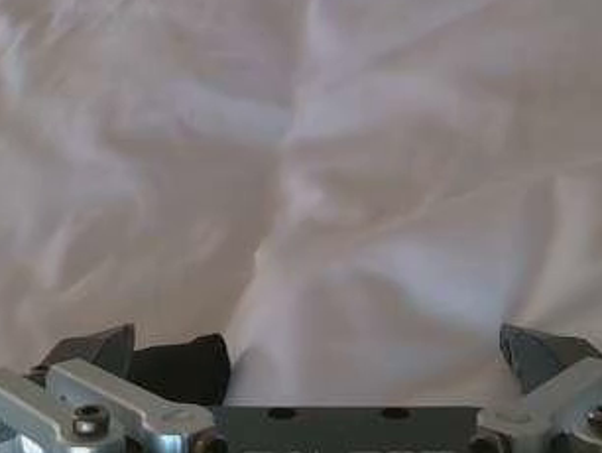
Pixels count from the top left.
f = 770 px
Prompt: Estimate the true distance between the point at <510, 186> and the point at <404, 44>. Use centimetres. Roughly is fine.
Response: About 13 centimetres, straight-line.

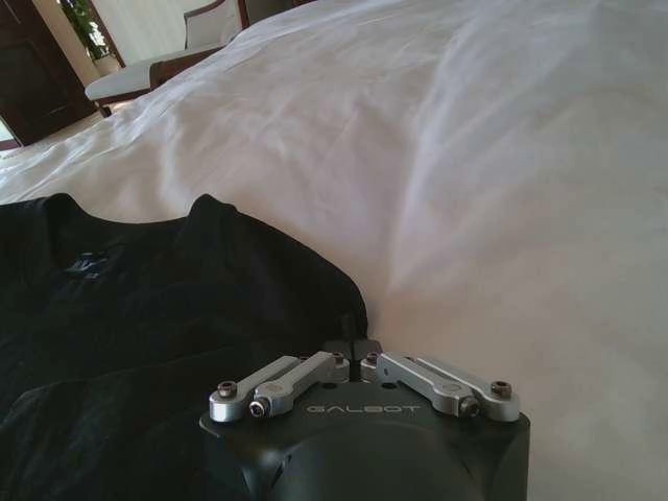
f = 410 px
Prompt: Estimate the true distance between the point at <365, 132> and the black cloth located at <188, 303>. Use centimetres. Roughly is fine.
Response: About 21 centimetres, straight-line.

